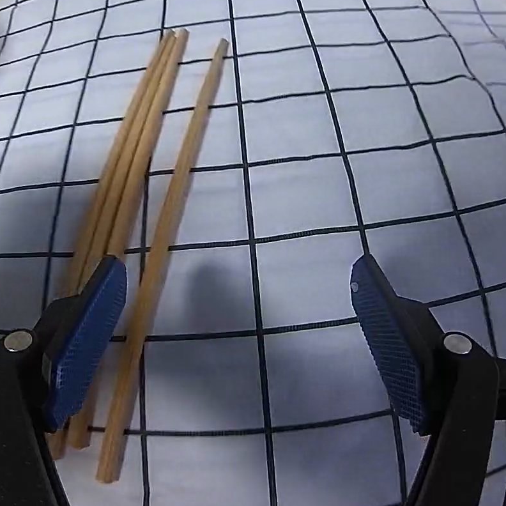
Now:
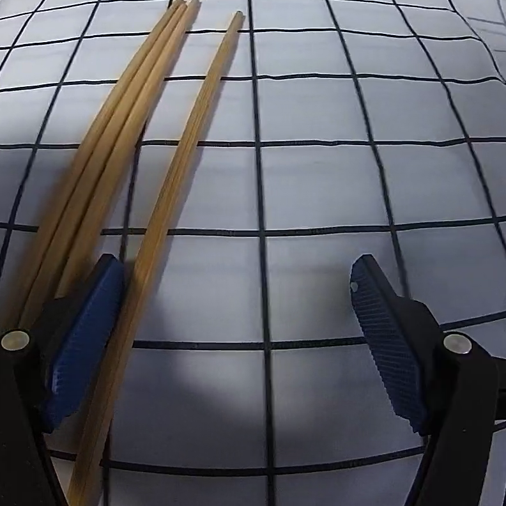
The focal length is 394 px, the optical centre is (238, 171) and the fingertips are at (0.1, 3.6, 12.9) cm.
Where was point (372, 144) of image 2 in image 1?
[343, 155]
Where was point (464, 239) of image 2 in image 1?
[426, 231]
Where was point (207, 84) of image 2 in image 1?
[195, 114]
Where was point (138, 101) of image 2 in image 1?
[143, 136]
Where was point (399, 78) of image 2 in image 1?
[369, 88]
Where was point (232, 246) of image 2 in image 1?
[226, 255]
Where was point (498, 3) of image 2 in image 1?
out of view
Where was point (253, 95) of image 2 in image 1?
[238, 120]
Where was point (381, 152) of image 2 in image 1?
[351, 161]
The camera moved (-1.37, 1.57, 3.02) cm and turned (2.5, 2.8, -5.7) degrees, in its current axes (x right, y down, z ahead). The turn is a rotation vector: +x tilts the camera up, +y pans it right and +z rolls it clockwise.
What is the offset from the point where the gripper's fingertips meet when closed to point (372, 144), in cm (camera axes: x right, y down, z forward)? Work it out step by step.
In image 1: (343, 155)
Lens distortion: small
With the camera's turn undone = (343, 155) rotated by (-2.5, -2.8, 5.7) degrees = (323, 182)
Shift in x = 323 − 372 = -49 px
Pixels from centre = 323 − 238 = 85 px
Depth = (focal length × move right − pixels from centre × move ahead) / shift = (394 × (-1.37) − 85 × 3.02) / (-49) = (-539.78 − 256.7) / (-49) = -796.48 / (-49) = 16.3 cm
Right of the camera ≈ 5.8 cm
Down from the camera ≈ -1.2 cm
Offset = (right, down, depth) − fingertips = (5.8, -1.2, 16.3) − (0.1, 3.6, 12.9) = (5.7, -4.8, 3.4) cm
Between the fingers? no
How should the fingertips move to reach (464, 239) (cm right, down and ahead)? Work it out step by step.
In image 1: (426, 231)
Lens distortion: too large to triangulate
Depth by eye ≈ 12.7 cm
Right of the camera ≈ 8.4 cm
Down from the camera ≈ 2.5 cm
Offset = (right, down, depth) − fingertips = (8.4, 2.5, 12.7) − (0.1, 3.6, 12.9) = (8.3, -1.1, -0.2) cm
Between the fingers? no
